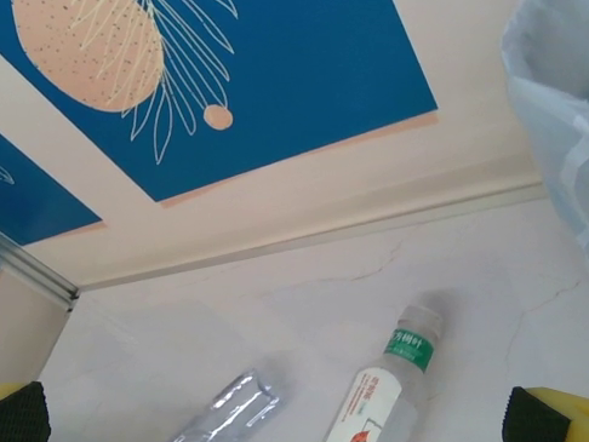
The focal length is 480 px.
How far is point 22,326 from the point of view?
0.88 metres

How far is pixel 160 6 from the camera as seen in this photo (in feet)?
1.50

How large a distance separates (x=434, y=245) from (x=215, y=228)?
32.6 centimetres

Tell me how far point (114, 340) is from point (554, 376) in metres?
0.62

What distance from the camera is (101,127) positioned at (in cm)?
59.6

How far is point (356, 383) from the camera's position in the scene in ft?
1.38

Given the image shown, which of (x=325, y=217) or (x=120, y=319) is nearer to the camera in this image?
(x=325, y=217)

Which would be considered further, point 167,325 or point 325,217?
point 167,325

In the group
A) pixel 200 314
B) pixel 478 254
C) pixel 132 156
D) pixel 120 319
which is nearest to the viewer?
pixel 478 254

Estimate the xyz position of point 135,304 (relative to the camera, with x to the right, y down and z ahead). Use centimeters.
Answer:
(-27.1, 14.2, 79.0)

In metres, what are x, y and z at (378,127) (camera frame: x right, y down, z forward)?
(0.091, -0.101, 0.526)

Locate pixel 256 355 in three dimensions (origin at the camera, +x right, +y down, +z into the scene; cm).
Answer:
(-4.8, 16.7, 58.3)

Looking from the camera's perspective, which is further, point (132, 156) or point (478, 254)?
point (132, 156)

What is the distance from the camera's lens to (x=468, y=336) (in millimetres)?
464

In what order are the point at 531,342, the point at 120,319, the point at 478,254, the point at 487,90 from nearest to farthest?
the point at 531,342, the point at 487,90, the point at 478,254, the point at 120,319

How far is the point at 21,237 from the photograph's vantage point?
847 millimetres

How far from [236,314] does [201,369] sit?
8.7 centimetres

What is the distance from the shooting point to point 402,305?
52.2cm

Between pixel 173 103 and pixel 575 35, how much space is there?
40.3 cm

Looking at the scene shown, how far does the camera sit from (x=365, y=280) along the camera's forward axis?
22.49 inches

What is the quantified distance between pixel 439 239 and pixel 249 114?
26.0 centimetres

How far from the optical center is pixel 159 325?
72.0cm

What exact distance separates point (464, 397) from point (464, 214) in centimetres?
21.6
